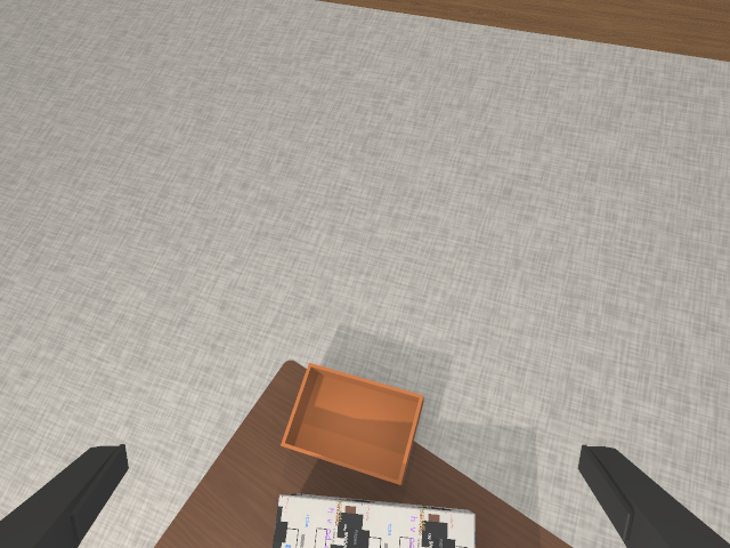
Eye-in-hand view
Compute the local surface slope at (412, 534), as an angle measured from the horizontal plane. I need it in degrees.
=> 0
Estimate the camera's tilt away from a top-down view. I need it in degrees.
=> 24
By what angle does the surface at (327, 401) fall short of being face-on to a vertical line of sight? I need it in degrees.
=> 0
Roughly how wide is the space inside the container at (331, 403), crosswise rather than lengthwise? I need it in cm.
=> 7
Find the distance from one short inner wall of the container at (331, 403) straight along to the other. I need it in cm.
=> 11
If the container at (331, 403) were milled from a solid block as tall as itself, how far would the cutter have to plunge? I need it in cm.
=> 3
